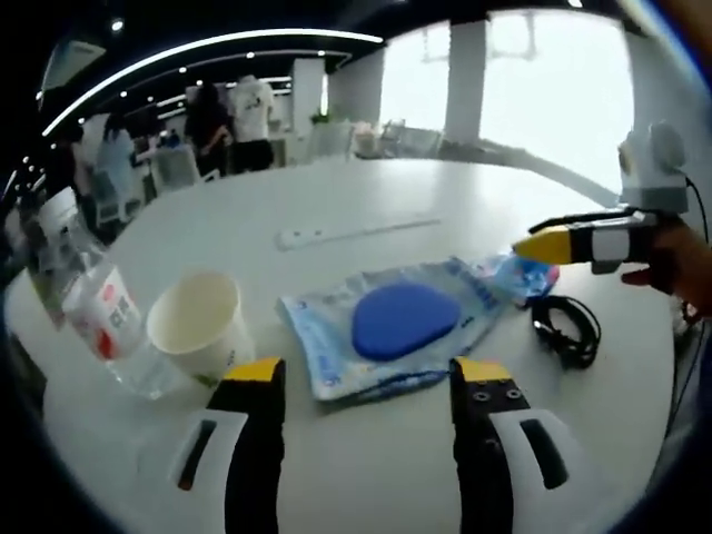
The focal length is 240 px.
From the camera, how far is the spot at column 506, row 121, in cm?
180.7 cm
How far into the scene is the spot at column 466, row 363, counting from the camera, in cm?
9.8 cm
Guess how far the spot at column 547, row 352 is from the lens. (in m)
0.175 m
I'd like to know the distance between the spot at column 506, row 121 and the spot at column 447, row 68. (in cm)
121.9 cm
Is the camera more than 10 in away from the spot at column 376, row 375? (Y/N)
N
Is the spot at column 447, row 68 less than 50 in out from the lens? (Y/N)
N
